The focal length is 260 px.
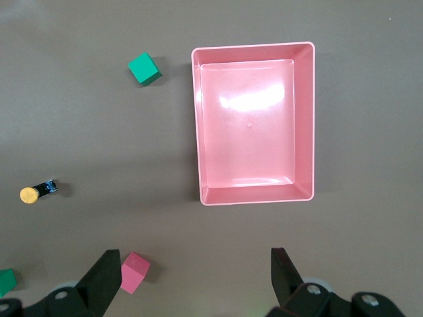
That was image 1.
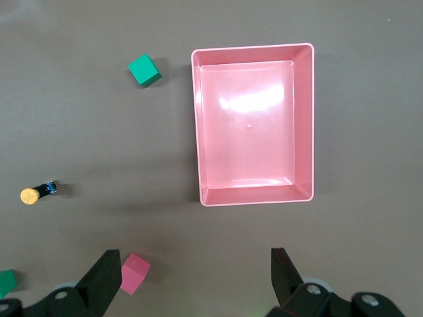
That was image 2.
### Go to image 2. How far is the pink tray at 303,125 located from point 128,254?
Roughly 54.8 centimetres.

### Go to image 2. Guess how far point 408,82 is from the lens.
I'd estimate 59.2 centimetres.

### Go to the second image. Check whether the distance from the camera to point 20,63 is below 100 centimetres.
yes

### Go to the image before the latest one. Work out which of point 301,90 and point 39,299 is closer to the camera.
Point 301,90 is closest.

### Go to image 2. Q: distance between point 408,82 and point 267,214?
roughly 45.5 centimetres

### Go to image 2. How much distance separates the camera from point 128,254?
67.3 centimetres.

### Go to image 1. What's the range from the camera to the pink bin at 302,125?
Roughly 57.3 centimetres.

